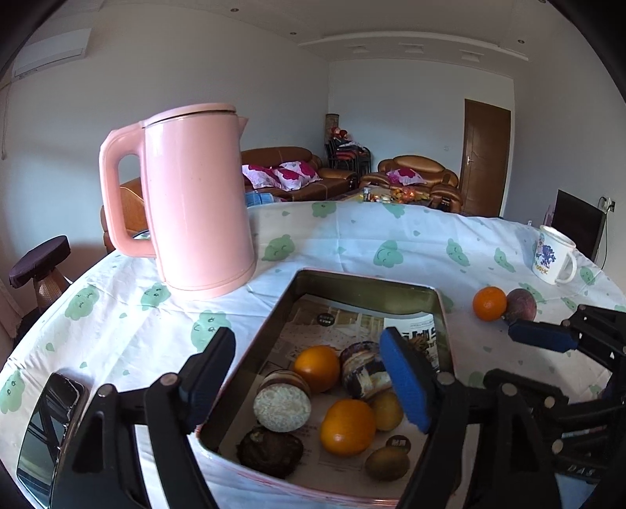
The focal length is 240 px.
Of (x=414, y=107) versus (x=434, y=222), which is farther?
(x=414, y=107)

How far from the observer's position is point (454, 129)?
125.91 inches

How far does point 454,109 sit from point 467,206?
1.770 m

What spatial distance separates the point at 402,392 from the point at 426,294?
168 mm

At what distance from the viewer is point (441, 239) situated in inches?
15.98

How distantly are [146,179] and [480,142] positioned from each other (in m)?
4.572

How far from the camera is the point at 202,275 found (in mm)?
265

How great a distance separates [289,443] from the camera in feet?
0.362

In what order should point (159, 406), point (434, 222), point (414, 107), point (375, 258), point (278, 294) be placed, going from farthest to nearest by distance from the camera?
point (414, 107)
point (434, 222)
point (375, 258)
point (278, 294)
point (159, 406)

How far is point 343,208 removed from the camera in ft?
1.396

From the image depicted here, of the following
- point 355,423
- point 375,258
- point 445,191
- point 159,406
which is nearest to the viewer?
point 159,406

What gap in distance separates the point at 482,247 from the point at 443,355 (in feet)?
1.126

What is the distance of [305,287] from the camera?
264mm

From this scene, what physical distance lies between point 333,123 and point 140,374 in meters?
4.845

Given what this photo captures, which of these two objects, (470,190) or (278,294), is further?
(470,190)

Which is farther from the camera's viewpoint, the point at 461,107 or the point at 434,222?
the point at 461,107

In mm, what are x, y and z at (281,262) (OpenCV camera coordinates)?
(-46, 12, 354)

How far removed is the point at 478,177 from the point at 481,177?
0.062 meters

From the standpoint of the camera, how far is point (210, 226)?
253mm

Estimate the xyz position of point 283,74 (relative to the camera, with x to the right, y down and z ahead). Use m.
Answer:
(-0.429, -2.801, 2.938)

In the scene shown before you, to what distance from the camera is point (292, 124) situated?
11.260 feet

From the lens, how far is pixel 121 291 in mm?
259

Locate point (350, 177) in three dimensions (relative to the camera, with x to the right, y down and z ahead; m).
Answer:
(0.565, -1.160, 3.440)
